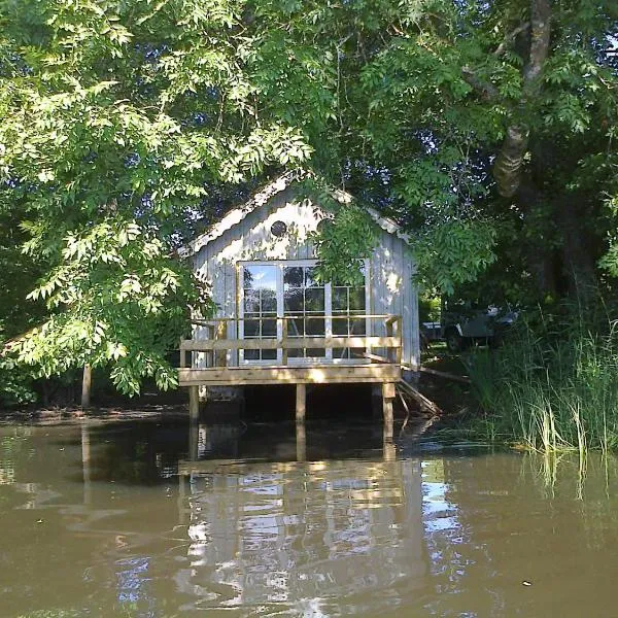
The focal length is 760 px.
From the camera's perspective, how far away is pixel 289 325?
14.5 metres

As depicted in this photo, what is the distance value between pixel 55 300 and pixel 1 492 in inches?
87.2

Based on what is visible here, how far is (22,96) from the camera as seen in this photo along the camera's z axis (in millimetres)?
7418

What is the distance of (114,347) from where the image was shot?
6992 millimetres

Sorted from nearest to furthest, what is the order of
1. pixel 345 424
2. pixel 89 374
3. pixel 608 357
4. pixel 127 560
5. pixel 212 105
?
pixel 127 560 → pixel 212 105 → pixel 608 357 → pixel 345 424 → pixel 89 374

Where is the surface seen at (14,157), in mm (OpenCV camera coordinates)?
(-2808, -1451, 7238)

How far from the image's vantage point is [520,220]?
44.9 ft

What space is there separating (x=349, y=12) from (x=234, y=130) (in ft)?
5.95

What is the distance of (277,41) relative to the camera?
294 inches

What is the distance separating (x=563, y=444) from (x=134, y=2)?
724 cm

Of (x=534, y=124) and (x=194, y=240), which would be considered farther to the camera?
(x=194, y=240)

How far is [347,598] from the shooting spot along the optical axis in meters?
4.57

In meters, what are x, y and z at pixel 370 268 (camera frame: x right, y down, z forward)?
(1.17, -0.78, 14.52)

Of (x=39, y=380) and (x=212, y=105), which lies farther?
(x=39, y=380)

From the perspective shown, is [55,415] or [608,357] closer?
[608,357]

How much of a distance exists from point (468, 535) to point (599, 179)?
673 cm

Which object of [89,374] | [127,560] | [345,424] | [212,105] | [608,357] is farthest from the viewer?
[89,374]

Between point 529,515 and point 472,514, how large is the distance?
1.59ft

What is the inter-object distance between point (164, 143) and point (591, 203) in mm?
7859

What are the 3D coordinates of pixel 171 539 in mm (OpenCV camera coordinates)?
(-1078, 1805, 5941)

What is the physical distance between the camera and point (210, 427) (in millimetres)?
13203

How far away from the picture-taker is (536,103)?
8.70 m

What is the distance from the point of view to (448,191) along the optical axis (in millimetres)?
8836
